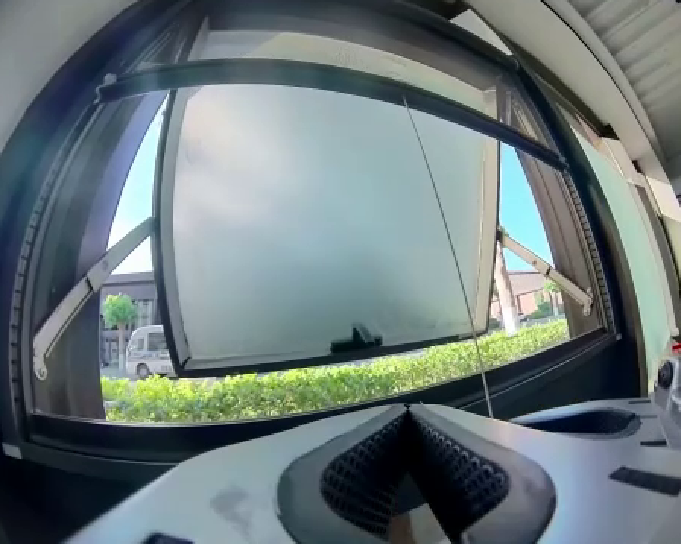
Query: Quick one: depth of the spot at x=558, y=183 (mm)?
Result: It's roughly 339 mm from the lens.
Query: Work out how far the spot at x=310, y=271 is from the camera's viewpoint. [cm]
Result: I'd estimate 49.3 cm.
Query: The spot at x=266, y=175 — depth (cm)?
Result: Estimated at 46.0 cm.
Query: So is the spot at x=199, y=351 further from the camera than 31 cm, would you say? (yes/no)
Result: Yes.
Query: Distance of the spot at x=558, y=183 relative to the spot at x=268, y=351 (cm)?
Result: Somewhere around 73.2 cm.
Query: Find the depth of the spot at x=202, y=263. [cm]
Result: Its depth is about 45.1 cm.
